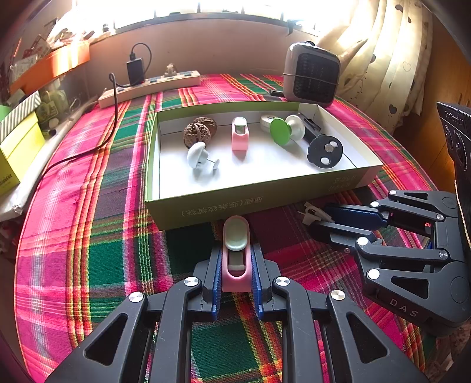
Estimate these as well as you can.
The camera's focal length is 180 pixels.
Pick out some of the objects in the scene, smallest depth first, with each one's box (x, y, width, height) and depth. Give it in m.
- black round suction mount: [302, 117, 41, 52], 0.181 m
- green round knob: [270, 118, 21, 28], 0.197 m
- gray portable heater: [283, 41, 57, 66], 0.258 m
- black power adapter: [127, 52, 18, 34], 0.279 m
- white power strip: [98, 71, 103, 37], 0.320 m

